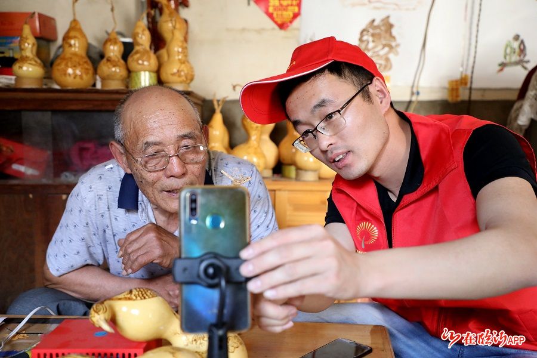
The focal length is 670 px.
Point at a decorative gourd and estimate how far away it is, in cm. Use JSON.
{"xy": [142, 58], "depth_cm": 185.7}
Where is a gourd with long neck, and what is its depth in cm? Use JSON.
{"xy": [177, 64], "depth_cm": 187.5}
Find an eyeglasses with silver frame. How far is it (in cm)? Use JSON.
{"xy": [164, 157], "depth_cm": 116.8}
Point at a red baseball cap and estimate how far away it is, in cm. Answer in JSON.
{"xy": [299, 65], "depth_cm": 106.4}
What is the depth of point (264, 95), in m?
1.147
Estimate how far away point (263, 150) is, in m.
2.015
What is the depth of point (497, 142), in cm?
98.7
